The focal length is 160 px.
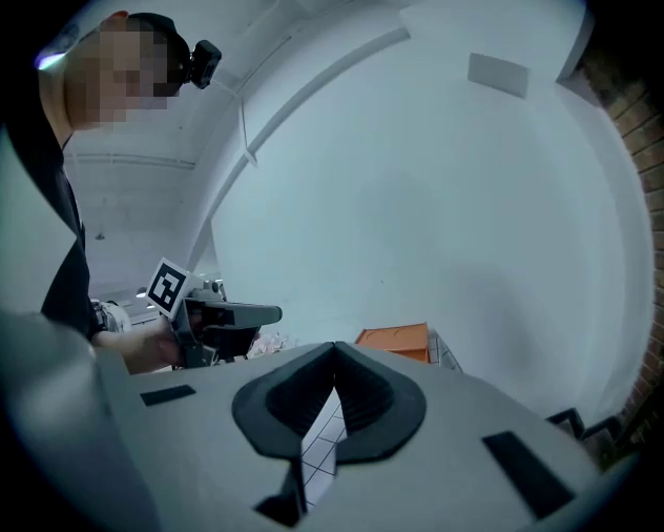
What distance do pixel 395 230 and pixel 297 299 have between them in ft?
2.033

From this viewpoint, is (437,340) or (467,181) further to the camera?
(437,340)

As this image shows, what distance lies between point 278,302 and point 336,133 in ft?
3.265

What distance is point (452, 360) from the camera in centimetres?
45.2

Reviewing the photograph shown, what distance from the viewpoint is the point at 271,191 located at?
900mm

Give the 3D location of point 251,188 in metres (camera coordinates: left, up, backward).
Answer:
(0.589, 0.564, -1.024)

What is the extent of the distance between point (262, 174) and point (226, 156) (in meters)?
0.673

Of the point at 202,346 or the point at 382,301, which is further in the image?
the point at 382,301

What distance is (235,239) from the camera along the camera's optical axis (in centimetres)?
122.4

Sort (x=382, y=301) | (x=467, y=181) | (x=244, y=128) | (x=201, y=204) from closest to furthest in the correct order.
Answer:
(x=467, y=181), (x=382, y=301), (x=244, y=128), (x=201, y=204)

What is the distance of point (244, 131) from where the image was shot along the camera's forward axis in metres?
0.953

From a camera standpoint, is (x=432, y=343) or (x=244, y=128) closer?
(x=432, y=343)

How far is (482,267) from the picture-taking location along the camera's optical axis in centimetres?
39.5

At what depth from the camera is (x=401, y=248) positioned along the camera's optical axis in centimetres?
54.2

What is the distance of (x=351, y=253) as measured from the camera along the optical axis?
2.156 feet

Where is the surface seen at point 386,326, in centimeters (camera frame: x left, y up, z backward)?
(-22.0, -24.7, -60.4)

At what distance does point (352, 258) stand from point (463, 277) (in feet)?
1.381

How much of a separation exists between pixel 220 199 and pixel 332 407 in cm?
180.0

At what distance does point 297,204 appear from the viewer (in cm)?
78.8

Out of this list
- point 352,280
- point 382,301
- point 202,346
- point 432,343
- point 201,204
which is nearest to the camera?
point 202,346

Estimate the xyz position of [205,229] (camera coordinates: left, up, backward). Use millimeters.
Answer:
(1599, 457, -1676)

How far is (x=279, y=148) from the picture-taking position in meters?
0.829

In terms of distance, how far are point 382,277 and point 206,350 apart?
0.566 meters
